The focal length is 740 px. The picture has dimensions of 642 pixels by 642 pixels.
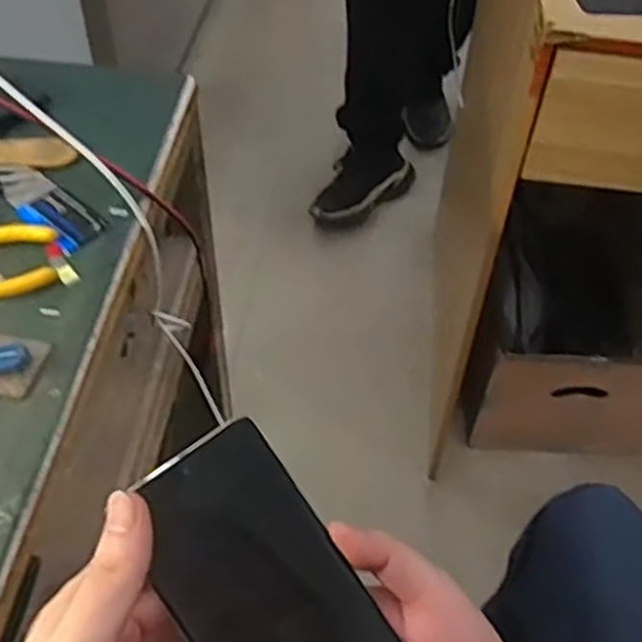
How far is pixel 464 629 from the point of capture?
346 mm

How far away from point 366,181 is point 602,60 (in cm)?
96.6

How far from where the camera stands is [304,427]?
1.223m

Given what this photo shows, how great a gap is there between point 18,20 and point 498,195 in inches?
33.49

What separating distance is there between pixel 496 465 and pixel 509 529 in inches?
4.08

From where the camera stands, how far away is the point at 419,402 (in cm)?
129.1

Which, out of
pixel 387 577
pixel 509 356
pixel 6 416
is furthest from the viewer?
pixel 509 356

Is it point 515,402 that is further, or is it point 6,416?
point 515,402

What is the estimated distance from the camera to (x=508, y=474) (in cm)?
123.1

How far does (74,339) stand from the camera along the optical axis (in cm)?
42.3

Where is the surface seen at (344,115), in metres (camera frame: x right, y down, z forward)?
(0.053, -0.438, 1.567)

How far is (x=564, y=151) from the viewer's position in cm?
71.1

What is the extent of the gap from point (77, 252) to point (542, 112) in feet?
1.463

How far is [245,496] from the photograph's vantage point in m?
0.342

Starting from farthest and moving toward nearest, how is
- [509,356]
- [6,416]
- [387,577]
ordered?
[509,356] → [6,416] → [387,577]

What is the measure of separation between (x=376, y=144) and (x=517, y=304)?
2.204ft

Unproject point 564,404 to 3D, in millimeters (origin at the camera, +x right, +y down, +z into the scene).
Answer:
(386, 131, 1157)

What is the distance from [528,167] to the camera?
726 mm

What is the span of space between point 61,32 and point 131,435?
2.909ft

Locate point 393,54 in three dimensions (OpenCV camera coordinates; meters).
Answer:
(0.159, -0.578, 1.583)

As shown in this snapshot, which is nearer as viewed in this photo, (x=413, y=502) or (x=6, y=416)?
(x=6, y=416)

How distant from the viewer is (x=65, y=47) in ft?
3.971
